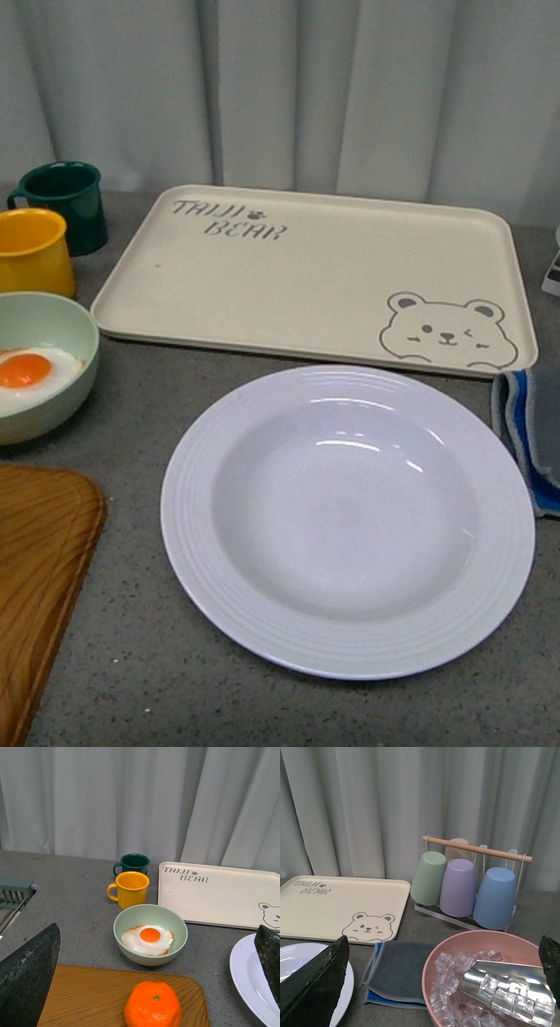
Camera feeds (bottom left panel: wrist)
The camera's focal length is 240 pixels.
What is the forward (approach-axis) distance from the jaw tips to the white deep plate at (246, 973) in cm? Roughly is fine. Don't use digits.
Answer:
nineteen centimetres
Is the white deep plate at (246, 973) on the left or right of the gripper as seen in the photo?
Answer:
right
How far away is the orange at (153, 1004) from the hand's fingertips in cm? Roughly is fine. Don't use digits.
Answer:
twenty-three centimetres
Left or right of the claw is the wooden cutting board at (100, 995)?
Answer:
left
